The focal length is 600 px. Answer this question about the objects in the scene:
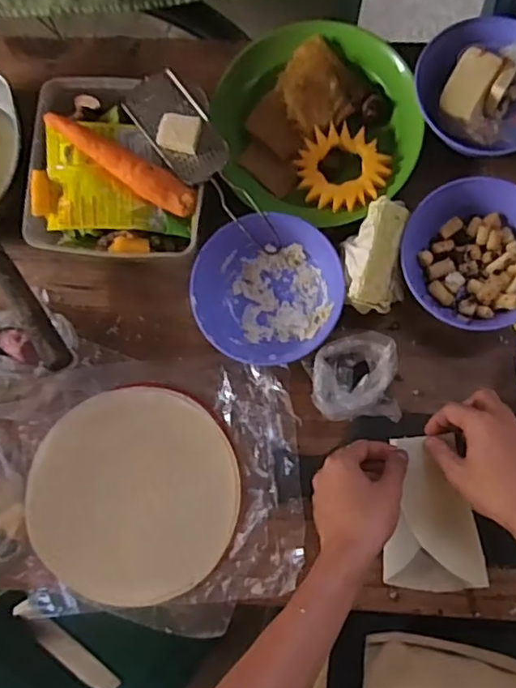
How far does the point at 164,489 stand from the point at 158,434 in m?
0.056

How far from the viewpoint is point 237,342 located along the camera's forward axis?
0.636m

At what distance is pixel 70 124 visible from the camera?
2.008ft

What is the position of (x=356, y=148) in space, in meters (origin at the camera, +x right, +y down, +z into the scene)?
(0.105, -0.200, 0.647)

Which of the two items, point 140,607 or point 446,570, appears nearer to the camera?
point 446,570

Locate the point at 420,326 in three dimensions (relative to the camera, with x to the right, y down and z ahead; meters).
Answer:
(0.172, -0.017, 0.622)

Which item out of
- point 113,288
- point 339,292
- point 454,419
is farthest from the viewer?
point 113,288

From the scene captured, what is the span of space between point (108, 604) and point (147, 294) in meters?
0.322

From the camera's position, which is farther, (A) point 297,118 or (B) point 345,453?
(A) point 297,118

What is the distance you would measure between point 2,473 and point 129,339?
0.600 feet

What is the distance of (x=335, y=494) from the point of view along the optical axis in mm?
489

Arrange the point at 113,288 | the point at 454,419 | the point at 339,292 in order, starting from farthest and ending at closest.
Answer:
1. the point at 113,288
2. the point at 339,292
3. the point at 454,419

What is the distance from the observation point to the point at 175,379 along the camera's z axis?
64.4 cm

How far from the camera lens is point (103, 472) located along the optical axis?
627 mm

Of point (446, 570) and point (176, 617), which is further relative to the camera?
point (176, 617)

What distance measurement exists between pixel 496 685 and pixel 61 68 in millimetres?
792

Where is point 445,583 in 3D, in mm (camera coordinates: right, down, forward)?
(184, 235, 555)

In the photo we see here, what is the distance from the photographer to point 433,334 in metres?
0.616

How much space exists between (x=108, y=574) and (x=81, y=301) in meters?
0.292

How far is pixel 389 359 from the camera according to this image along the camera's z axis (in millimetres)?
573

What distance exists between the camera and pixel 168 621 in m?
0.607

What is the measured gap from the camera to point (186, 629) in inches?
23.90

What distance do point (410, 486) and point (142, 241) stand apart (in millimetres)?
359
